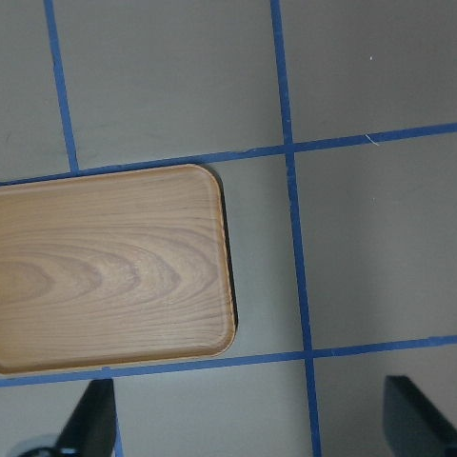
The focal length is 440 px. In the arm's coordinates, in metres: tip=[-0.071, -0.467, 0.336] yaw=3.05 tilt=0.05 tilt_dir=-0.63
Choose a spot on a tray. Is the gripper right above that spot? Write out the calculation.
Tray: pixel (93, 270)
Spot straight below the gripper: (237, 252)
Offset right in the picture ≈ -0.168 m
Offset up in the picture ≈ -0.019 m
Picture right, in the arm's axes = (cos(yaw), sin(yaw)) = (cos(3.05), sin(3.05)) = (-0.996, 0.091)
Picture up, in the arm's axes = (-sin(yaw), cos(yaw)) = (-0.091, -0.996)
Move = offset right * picture right + offset up * picture up = -0.168 * (-0.996, 0.091) + (-0.019) * (-0.091, -0.996) = (0.169, 0.004) m
Target = tip + move = (-0.071, -0.467) + (0.169, 0.004) = (0.098, -0.463) m
Distance to move = sqrt(0.169^2 + 0.004^2) = 0.169 m
Lined up (within 0.02 m)? 0.169 >= 0.02, so no
